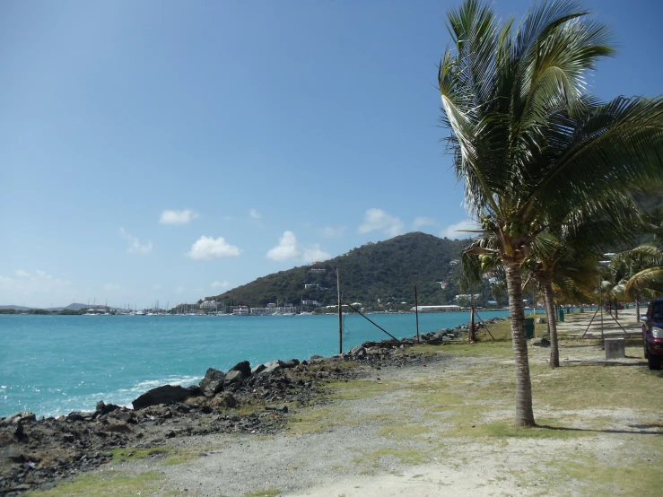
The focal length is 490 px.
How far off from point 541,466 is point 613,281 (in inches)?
1382

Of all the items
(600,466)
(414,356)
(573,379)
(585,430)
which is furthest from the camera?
(414,356)

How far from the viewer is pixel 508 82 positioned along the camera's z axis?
8.12 meters

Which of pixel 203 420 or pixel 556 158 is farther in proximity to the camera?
pixel 203 420

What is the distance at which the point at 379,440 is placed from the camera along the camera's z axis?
8430mm

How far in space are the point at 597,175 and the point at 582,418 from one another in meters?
4.44

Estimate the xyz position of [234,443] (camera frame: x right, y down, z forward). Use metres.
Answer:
(-1.76, 3.55, 8.95)

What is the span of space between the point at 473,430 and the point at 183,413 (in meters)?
7.19

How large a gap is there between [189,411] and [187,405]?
0.43 metres

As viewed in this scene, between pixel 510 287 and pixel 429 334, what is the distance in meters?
33.3

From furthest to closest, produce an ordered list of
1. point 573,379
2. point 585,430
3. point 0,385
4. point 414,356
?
point 0,385
point 414,356
point 573,379
point 585,430

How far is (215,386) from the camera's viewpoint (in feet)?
53.7

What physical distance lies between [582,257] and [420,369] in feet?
24.6

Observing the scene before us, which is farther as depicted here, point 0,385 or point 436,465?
point 0,385

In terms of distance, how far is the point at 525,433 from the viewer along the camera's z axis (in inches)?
313

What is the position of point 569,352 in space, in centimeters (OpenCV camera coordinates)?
(996, 434, 2061)

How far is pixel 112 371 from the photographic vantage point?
35.4m

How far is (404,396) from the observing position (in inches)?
518

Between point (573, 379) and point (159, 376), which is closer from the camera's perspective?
point (573, 379)

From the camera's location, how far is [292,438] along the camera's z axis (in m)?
9.10

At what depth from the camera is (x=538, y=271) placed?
16.6 m

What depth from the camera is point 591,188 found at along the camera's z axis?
25.6 ft

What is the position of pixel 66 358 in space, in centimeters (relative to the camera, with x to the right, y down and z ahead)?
(-2430, 1009, 4519)
